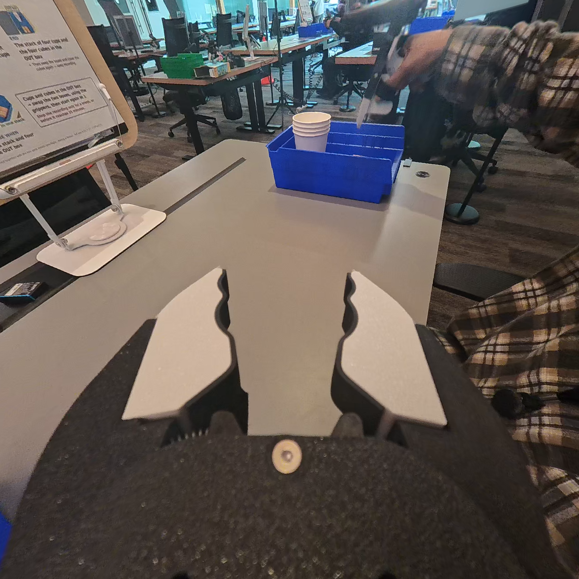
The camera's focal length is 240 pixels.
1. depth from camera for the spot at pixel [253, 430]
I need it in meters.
~0.270 meters
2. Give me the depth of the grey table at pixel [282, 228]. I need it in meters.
~0.517 meters
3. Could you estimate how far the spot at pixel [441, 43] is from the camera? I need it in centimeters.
~38.2 centimeters
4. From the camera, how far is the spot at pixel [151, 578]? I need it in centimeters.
~3.6 centimeters
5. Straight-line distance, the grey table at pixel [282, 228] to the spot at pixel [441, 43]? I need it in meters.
~0.386 meters
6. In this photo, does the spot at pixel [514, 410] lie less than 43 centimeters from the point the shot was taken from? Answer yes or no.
Yes
